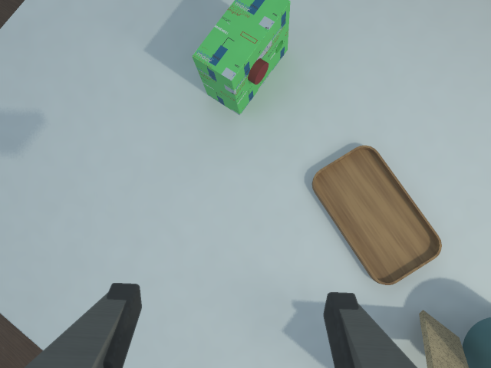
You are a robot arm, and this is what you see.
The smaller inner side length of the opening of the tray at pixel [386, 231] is 8.5 centimetres.
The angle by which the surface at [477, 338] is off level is 90 deg.
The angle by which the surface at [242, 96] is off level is 90 deg.
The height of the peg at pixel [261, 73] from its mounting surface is 1.0 centimetres.
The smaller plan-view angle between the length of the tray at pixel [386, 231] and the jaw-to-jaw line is 56 deg.
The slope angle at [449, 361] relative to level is 64 deg.
